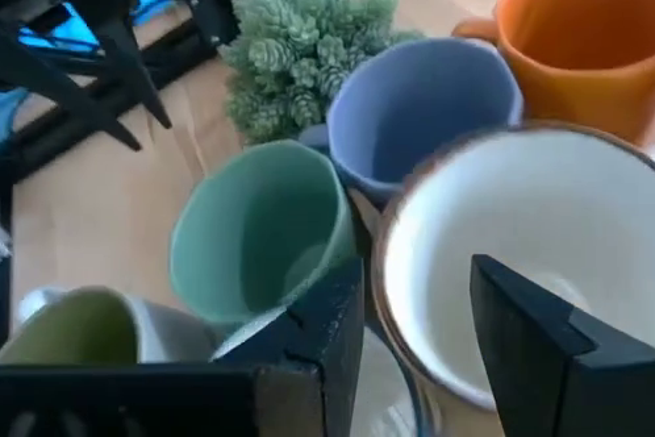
Query: Is the white mug at (542, 195) positioned to the left or right of the gripper in this frame?
Result: right
Query: Determine if the end effector, advanced 6.4 cm along its pointing direction, would still be short of the white mug at (542, 195).
Result: No.
